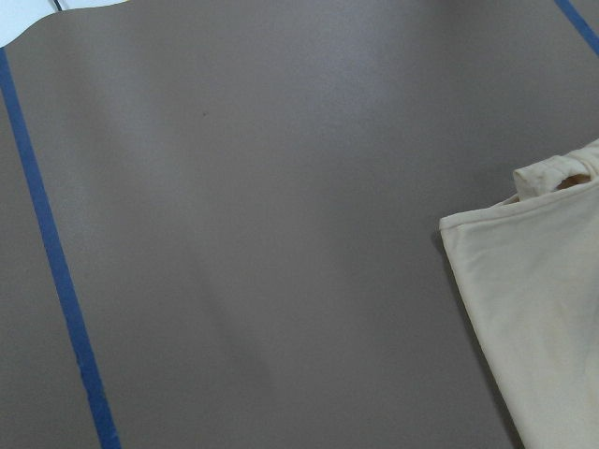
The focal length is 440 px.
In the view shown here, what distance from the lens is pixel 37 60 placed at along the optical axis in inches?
12.54

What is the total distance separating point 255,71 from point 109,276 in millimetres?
172

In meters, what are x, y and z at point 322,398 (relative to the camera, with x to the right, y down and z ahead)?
(0.013, 0.097, 0.247)

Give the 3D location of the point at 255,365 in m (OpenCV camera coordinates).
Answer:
(-0.026, 0.080, 0.253)

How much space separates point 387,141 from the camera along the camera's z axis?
294 mm

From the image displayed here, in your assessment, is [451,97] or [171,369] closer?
[171,369]

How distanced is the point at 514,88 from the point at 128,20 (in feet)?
0.940

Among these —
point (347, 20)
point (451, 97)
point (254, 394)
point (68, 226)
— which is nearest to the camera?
point (254, 394)

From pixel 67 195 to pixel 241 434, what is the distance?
0.186 metres

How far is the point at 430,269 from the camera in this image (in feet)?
0.878

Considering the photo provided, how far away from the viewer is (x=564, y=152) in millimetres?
290

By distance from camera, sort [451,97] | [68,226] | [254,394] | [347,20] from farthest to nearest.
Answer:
[347,20] → [451,97] → [68,226] → [254,394]

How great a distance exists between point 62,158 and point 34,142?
2.5cm

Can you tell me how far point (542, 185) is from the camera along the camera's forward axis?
28.0 centimetres

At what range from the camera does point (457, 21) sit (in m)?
0.323

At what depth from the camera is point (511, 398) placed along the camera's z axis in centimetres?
24.3

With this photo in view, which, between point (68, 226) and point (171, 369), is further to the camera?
point (68, 226)

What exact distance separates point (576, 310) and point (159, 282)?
25.1 centimetres

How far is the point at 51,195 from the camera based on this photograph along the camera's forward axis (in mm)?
286

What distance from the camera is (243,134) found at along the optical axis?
0.977 ft

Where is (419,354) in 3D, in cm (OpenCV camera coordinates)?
(6.9, 7.4, 25.3)

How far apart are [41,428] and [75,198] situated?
139 mm

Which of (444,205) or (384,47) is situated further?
(384,47)
